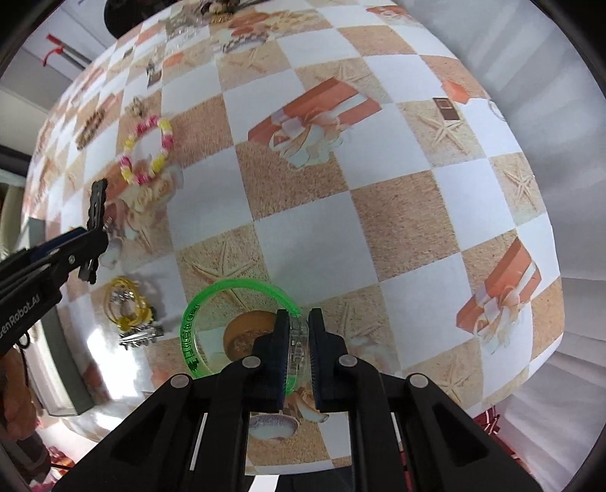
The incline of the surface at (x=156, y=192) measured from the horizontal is 0 deg.
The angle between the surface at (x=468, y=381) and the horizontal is 3 deg.
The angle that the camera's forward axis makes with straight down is 7 deg.
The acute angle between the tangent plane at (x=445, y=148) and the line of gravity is 89 deg.
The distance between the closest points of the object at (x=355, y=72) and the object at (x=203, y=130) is 6.8 cm.
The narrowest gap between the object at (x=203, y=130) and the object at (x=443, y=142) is 13.6 cm.
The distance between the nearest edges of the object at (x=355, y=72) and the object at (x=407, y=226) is 6.6 cm.
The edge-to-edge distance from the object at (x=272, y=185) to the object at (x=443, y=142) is 6.7 cm.
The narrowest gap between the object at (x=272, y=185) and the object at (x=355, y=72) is 6.2 cm.
